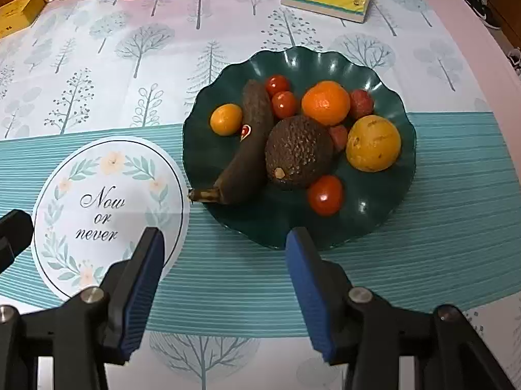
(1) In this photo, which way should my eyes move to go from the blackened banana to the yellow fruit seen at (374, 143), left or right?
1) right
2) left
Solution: 1)
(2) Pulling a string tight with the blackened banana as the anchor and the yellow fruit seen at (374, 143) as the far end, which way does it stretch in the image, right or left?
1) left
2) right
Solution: 2)
